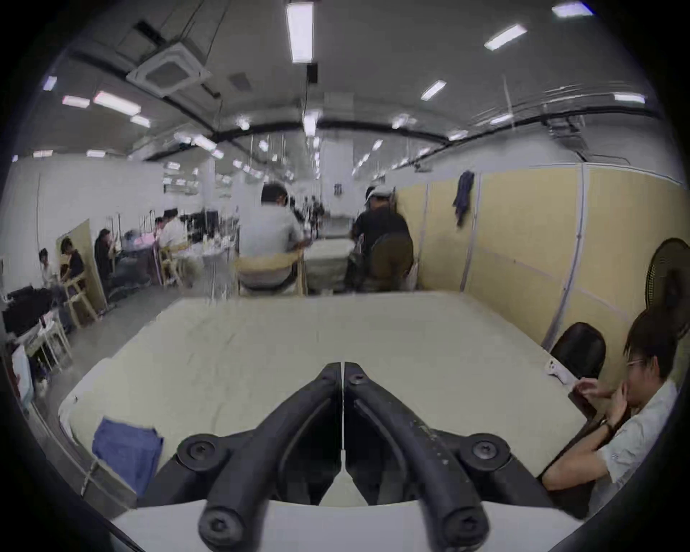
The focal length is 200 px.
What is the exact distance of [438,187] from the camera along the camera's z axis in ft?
6.863

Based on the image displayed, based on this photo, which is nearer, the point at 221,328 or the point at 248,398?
the point at 248,398

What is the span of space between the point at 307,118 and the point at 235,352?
6.442 metres

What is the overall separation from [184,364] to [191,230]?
6.221 metres

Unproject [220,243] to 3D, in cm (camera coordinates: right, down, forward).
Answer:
(-117.5, -31.2, 167.9)

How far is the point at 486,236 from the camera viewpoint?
1.413 metres

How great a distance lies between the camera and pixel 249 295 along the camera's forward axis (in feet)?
4.612

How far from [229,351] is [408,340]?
740mm

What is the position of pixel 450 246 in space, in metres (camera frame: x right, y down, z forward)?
(1.109, -0.316, 1.959)

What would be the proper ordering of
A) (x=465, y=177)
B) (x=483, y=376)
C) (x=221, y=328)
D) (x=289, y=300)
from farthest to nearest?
(x=465, y=177), (x=289, y=300), (x=221, y=328), (x=483, y=376)

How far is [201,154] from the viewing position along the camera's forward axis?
201.57 inches

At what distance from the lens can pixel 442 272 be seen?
2.134 m

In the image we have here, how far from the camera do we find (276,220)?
1.344 meters

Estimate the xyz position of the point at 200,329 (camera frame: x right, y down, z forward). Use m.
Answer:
(-0.711, 0.257, 0.821)

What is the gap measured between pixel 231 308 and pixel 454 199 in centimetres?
217.0

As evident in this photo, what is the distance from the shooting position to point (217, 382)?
0.544 metres

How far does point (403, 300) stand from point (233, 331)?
0.940 metres

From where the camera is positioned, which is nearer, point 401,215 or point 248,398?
point 248,398

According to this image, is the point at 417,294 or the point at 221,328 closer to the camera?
the point at 221,328

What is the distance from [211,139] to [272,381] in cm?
726.3

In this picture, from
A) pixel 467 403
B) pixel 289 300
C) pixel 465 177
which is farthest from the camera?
pixel 465 177

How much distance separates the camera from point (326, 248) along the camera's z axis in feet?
8.565

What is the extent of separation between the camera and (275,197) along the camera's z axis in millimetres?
1422
